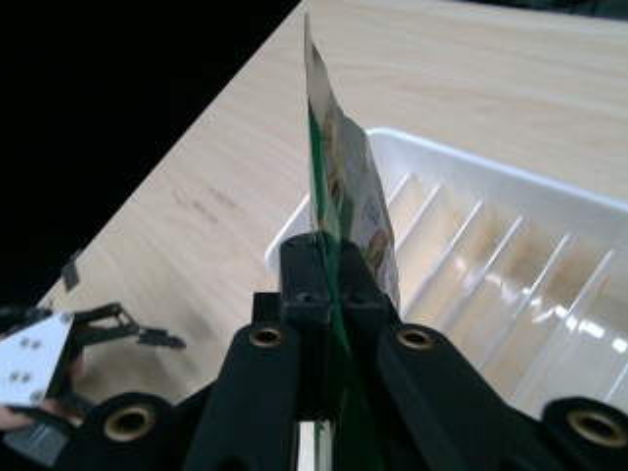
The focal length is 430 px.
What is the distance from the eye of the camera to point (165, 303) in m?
0.435

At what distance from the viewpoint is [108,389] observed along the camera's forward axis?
0.415 meters

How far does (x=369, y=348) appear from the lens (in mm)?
79

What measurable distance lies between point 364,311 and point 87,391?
0.451m

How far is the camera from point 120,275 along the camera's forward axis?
1.579ft

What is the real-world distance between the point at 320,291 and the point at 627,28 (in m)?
0.410

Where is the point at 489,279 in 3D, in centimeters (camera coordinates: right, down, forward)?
(11.9, 3.0, 30.5)

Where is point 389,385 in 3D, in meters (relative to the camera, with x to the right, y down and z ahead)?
(0.011, 0.023, 0.067)

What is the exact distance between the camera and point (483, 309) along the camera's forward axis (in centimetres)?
30.2

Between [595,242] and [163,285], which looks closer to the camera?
[595,242]

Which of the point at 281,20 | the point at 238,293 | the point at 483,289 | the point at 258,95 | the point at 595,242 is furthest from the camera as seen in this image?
the point at 281,20

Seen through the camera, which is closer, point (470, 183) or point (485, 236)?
point (470, 183)

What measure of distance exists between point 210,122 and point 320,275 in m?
0.494

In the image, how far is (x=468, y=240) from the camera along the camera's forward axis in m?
0.296

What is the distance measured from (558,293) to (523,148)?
0.405 ft

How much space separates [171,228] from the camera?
481mm

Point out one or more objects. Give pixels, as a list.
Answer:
- tray [546,285]
- pouch [346,187]

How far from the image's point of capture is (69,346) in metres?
0.294
